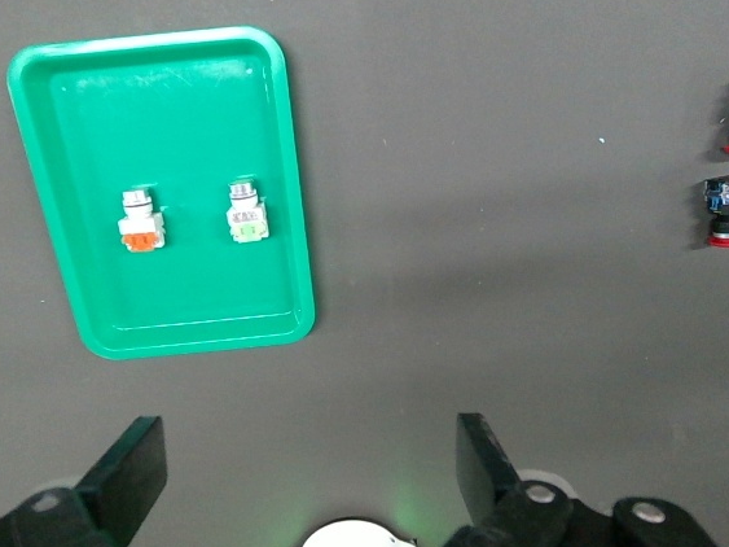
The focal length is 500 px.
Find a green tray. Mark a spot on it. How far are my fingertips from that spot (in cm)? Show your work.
Where the fingertips would meet: at (313, 448), depth ≈ 16.4 cm
Green tray: at (178, 116), depth ≈ 51.4 cm
Ahead = object depth − fingertip depth = 51.4 − 16.4 = 35.0 cm
Right of the fingertips ≈ -16.1 cm
Down from the fingertips ≈ -20.9 cm
Total distance = √(ahead² + right² + down²) = √(35.0² + (-16.1)² + (-20.9)²) = 43.8 cm
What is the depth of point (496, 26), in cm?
49.7
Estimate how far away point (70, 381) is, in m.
0.607
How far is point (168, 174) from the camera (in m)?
0.533
